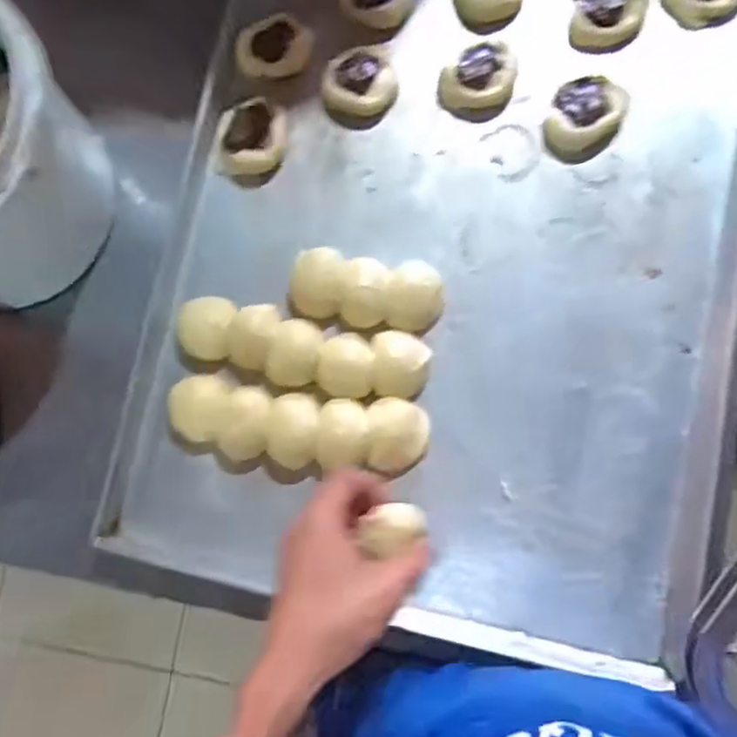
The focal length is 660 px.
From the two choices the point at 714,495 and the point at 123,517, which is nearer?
the point at 714,495

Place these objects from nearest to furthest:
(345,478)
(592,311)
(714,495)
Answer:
(345,478)
(714,495)
(592,311)

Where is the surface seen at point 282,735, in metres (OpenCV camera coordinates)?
(-0.044, 0.188, 0.336)

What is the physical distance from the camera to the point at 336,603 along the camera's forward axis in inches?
14.28

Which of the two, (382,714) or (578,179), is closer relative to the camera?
(382,714)

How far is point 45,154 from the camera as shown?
454mm

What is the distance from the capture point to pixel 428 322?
0.530m

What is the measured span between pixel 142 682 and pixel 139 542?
1193mm

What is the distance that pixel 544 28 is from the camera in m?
0.565

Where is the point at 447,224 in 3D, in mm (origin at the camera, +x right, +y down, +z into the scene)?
(66, -121, 551)

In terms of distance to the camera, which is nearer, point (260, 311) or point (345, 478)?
point (345, 478)

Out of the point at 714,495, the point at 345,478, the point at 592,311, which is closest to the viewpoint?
the point at 345,478

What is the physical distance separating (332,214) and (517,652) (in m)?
0.377

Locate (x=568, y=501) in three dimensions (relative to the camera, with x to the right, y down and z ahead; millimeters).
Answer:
(153, 102, 503)

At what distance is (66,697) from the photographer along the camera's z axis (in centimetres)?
151.0

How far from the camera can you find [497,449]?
20.25 inches

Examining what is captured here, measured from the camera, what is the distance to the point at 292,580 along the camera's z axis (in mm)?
375

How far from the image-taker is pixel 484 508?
0.509 metres

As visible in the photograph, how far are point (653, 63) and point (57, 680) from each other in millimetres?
1660

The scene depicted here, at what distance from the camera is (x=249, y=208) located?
566mm

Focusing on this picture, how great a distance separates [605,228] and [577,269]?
1.63 inches

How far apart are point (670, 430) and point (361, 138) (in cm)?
34.8

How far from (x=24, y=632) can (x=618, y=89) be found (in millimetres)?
1580
